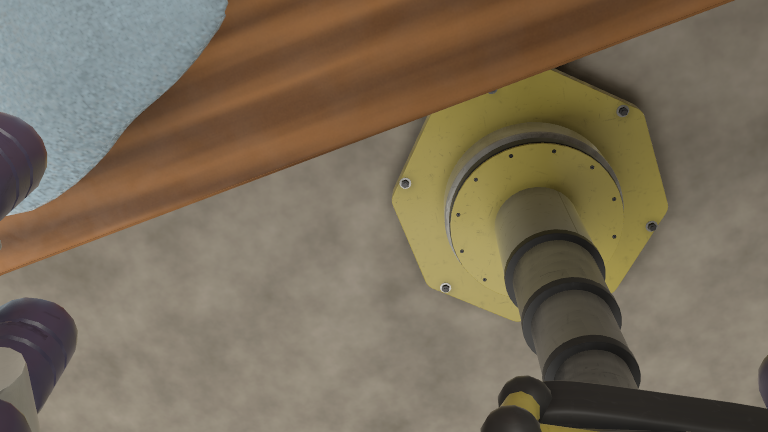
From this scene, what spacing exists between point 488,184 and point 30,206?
887 mm

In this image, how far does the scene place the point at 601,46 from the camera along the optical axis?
66.7cm

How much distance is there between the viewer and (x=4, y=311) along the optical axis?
0.680 feet

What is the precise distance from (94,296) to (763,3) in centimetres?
164.1

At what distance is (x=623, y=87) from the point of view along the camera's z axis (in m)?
1.453

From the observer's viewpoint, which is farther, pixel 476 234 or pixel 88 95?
pixel 476 234

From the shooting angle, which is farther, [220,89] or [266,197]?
[266,197]

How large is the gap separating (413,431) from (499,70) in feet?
4.479

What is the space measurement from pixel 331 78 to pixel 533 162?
0.754 meters

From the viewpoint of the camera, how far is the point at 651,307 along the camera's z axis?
1655mm

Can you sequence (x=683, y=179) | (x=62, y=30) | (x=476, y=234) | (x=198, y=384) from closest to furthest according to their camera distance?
(x=62, y=30) < (x=476, y=234) < (x=683, y=179) < (x=198, y=384)

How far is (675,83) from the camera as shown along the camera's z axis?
4.736 ft

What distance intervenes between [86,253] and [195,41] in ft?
4.073

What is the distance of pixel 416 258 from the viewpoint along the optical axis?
1587mm

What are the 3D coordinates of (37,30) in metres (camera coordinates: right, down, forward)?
(-0.294, -0.157, 0.586)

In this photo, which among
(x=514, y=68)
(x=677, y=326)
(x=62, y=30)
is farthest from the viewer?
(x=677, y=326)

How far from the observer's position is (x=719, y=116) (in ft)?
4.808

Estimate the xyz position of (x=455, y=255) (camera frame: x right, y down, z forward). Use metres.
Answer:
(0.155, 0.085, 1.497)

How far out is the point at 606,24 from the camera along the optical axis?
65.7cm

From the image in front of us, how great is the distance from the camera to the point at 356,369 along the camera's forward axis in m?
1.773

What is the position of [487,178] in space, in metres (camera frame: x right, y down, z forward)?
(0.206, -0.075, 1.380)

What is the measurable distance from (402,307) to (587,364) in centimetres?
82.9

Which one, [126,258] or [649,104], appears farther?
[126,258]
